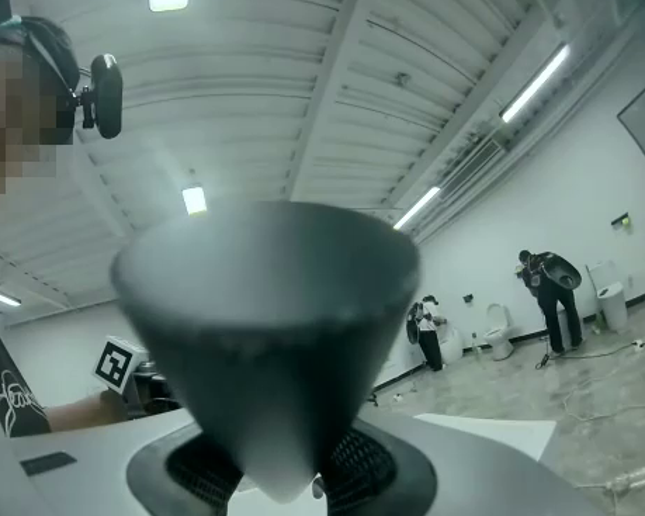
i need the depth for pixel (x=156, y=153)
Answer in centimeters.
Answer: About 131.4 centimeters
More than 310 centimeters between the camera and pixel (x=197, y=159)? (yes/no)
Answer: No
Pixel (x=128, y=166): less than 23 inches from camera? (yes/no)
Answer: No
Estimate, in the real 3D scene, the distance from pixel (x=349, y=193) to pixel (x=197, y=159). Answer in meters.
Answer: About 1.847 meters
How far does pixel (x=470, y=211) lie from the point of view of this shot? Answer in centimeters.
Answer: About 339.2 centimeters
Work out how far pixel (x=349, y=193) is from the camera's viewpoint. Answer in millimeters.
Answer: About 2800 millimeters
